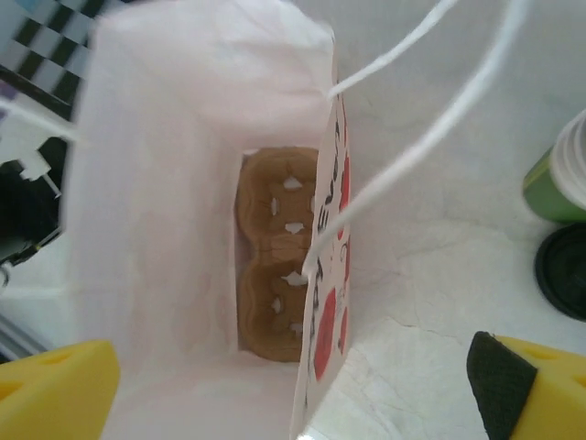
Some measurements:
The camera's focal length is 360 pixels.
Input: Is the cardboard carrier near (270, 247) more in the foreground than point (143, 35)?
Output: No.
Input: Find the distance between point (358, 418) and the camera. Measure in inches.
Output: 14.6 inches.
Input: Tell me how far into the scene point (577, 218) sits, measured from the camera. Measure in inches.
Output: 12.1 inches.
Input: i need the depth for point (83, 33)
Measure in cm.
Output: 49.6 centimeters.
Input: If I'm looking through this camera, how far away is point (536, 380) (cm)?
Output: 6.9 centimeters.
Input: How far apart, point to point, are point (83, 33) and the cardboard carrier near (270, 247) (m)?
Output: 0.408 meters.
